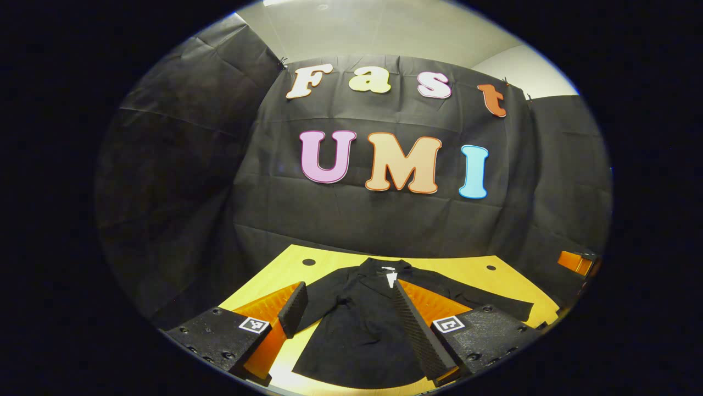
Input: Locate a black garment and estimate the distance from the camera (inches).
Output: column 357, row 330, 11.2 inches
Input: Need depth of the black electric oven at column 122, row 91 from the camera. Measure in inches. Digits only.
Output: Not in the image
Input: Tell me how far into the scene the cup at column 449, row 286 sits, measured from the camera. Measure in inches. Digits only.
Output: Not found
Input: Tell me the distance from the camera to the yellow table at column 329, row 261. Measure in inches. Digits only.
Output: 24.9
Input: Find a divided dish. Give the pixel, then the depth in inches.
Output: No divided dish in this image
